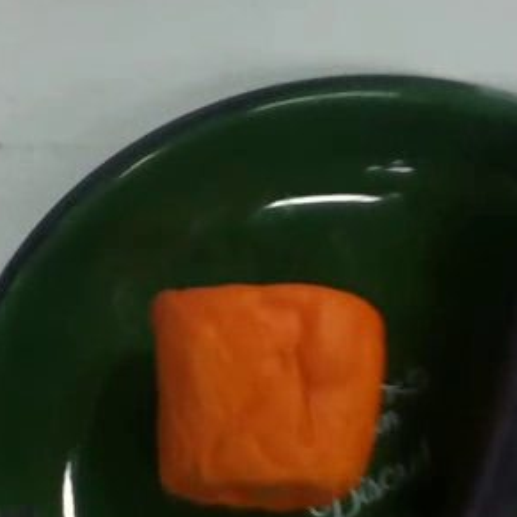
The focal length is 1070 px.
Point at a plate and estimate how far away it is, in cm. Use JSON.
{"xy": [395, 190], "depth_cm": 29.9}
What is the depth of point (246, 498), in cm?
25.0
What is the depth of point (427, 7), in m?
0.329
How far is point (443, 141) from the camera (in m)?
0.292
